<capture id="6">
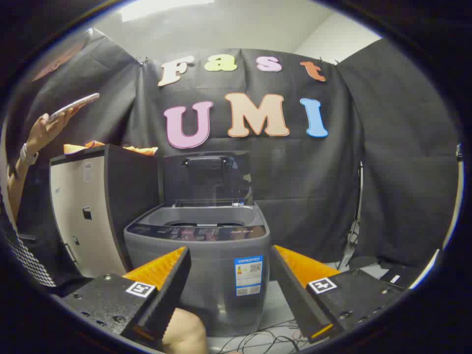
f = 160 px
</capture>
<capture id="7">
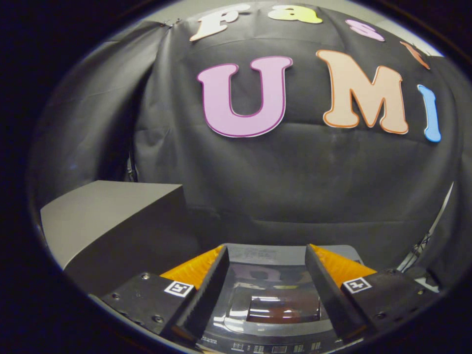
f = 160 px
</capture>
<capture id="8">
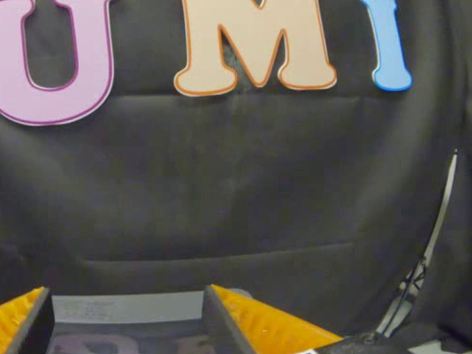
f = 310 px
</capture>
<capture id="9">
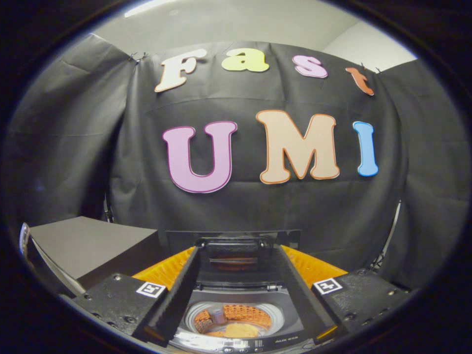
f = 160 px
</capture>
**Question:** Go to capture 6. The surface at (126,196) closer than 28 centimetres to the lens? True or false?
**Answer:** False

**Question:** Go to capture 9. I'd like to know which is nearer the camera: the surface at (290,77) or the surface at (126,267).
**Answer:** The surface at (126,267)

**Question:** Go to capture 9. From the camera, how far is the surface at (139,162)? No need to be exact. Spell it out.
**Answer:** Sixty-two centimetres

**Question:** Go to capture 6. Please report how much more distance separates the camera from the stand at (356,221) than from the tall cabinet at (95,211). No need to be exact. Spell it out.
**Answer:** Fifty-one centimetres

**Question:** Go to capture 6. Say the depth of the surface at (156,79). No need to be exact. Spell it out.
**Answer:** Seventy-nine centimetres

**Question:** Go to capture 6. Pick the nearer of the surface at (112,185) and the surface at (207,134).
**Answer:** The surface at (112,185)

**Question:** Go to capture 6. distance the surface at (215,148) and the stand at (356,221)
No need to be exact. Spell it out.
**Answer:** One hundred two centimetres

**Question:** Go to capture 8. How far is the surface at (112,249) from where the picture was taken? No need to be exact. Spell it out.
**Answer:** Fifty-seven centimetres

